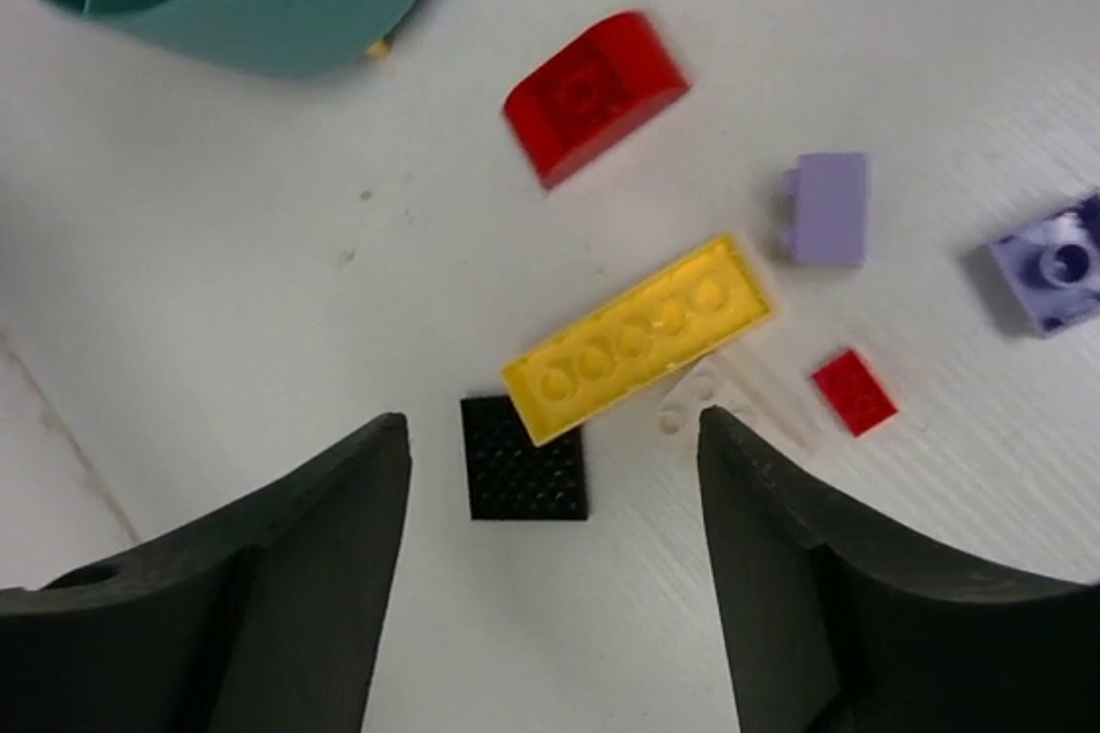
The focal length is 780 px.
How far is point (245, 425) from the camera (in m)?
0.343
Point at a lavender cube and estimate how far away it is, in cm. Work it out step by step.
Pixel: (1073, 264)
Edge pixels: (1048, 213), (1096, 314)
Size in pixels = √((1096 − 1048)² + (314 − 213)²) = 112 px
Actual size ≈ 3.0 cm
Distance = focal length × actual size / size in pixels = 780 × 3.0 / 112 = 20.9 cm
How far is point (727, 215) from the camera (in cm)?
26.3
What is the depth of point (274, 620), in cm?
8.3
